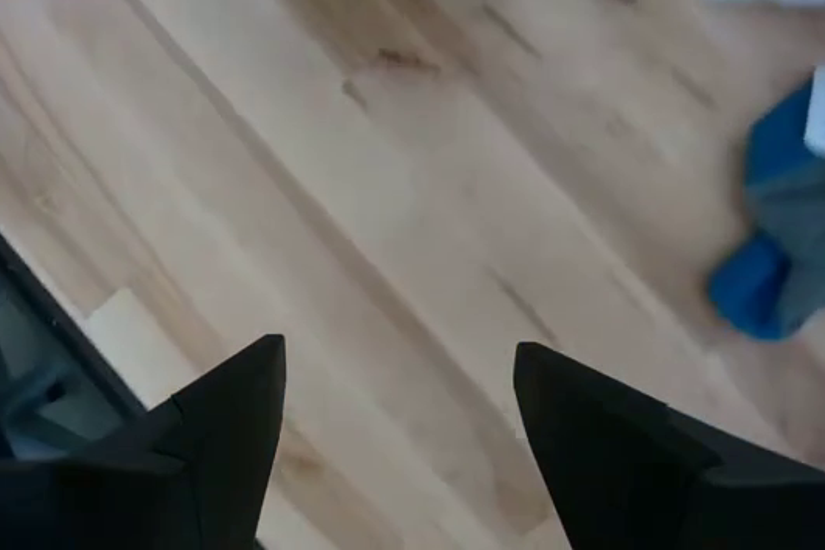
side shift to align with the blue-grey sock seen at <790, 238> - right: 16 cm
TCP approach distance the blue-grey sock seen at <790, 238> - 10 cm
